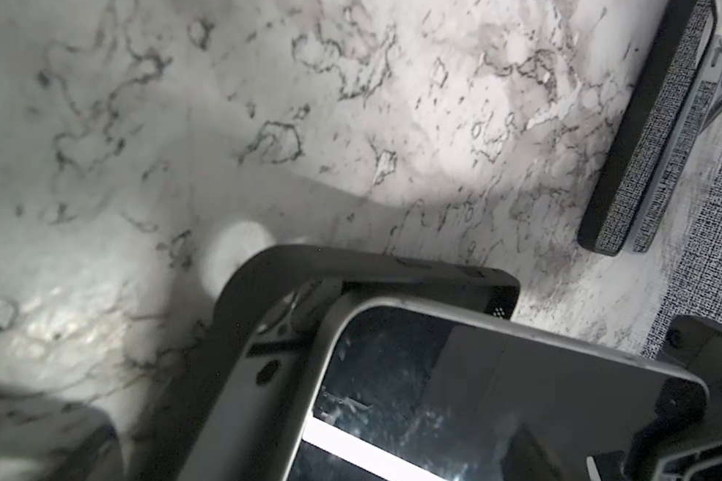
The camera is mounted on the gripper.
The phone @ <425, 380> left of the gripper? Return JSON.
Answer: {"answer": false}
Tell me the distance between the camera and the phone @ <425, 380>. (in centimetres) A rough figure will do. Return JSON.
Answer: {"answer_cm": 12}
